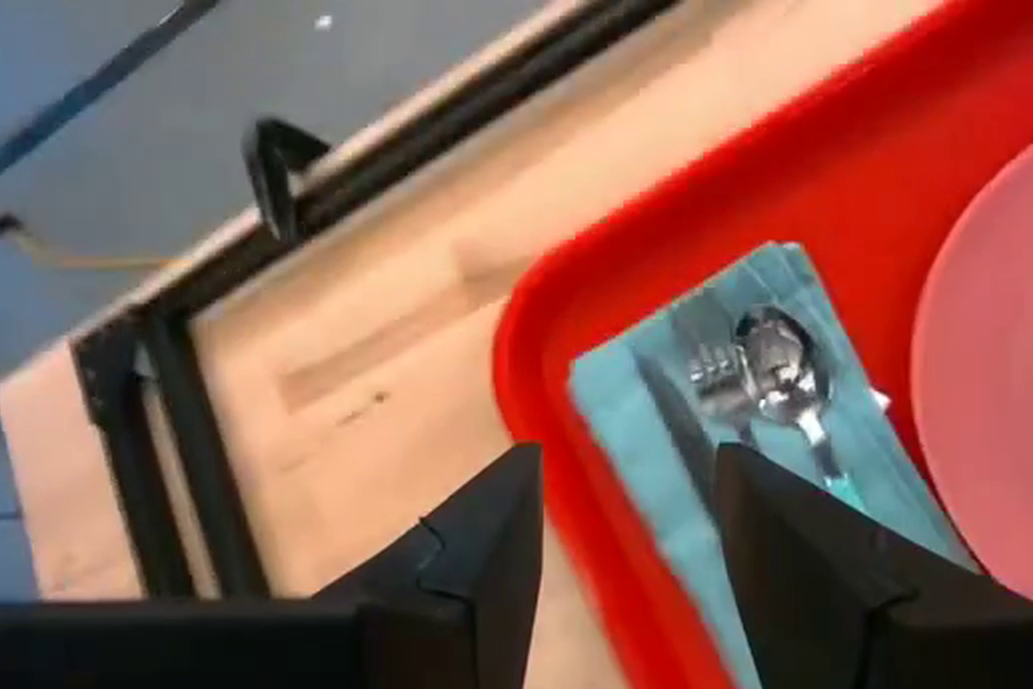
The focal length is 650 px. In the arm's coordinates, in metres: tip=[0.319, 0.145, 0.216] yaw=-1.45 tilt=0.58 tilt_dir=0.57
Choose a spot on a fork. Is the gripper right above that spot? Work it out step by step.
Fork: at (706, 368)
Where the gripper would land: (723, 475)
Error right in the picture ~ -0.006 m
Error up in the picture ~ 0.052 m
Picture right, in the arm's axes = (cos(yaw), sin(yaw)) = (cos(-1.45), sin(-1.45)) = (0.121, -0.993)
Picture up, in the arm's axes = (-sin(yaw), cos(yaw)) = (0.993, 0.121)
Move = error right * picture right + error up * picture up = -0.006 * (0.121, -0.993) + 0.052 * (0.993, 0.121) = (0.051, 0.012) m
Target = tip + move = (0.319, 0.145) + (0.051, 0.012) = (0.370, 0.157) m
Distance to move = sqrt(0.051**2 + 0.012**2) = 0.052 m
Lined up (within 0.02 m)? 0.052 >= 0.02, so no
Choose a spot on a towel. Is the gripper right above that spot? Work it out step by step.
Towel: at (890, 474)
Where the gripper would land: (723, 475)
Error right in the picture ~ 0.073 m
Error up in the picture ~ 0.000 m
Picture right, in the arm's axes = (cos(yaw), sin(yaw)) = (cos(-1.45), sin(-1.45)) = (0.121, -0.993)
Picture up, in the arm's axes = (-sin(yaw), cos(yaw)) = (0.993, 0.121)
Move = error right * picture right + error up * picture up = 0.073 * (0.121, -0.993) + 0.000 * (0.993, 0.121) = (0.009, -0.072) m
Target = tip + move = (0.319, 0.145) + (0.009, -0.072) = (0.328, 0.073) m
Distance to move = sqrt(0.009**2 + (-0.072)**2) = 0.073 m
Lined up (within 0.02 m)? 0.073 >= 0.02, so no
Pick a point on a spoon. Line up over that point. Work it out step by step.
Spoon: at (786, 368)
Where the gripper would land: (723, 475)
Error right in the picture ~ 0.031 m
Error up in the picture ~ 0.050 m
Picture right, in the arm's axes = (cos(yaw), sin(yaw)) = (cos(-1.45), sin(-1.45)) = (0.121, -0.993)
Picture up, in the arm's axes = (-sin(yaw), cos(yaw)) = (0.993, 0.121)
Move = error right * picture right + error up * picture up = 0.031 * (0.121, -0.993) + 0.050 * (0.993, 0.121) = (0.053, -0.025) m
Target = tip + move = (0.319, 0.145) + (0.053, -0.025) = (0.372, 0.120) m
Distance to move = sqrt(0.053**2 + (-0.025)**2) = 0.059 m
Already lined up (within 0.02 m)? 0.059 >= 0.02, so no
